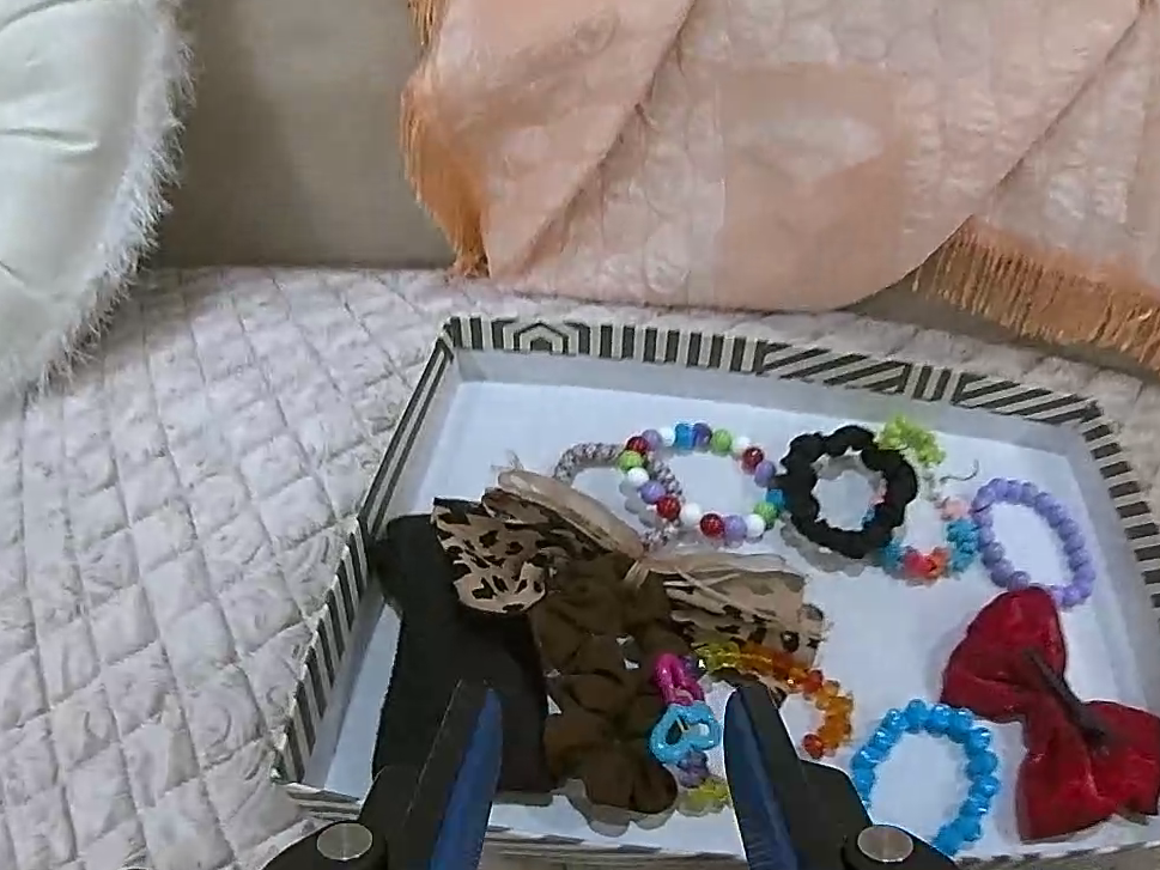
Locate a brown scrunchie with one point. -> [607, 612]
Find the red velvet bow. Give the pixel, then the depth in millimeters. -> [1002, 659], 243 mm
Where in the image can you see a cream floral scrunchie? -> cream floral scrunchie not found
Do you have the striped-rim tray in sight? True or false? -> true
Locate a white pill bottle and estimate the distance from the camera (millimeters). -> not in frame
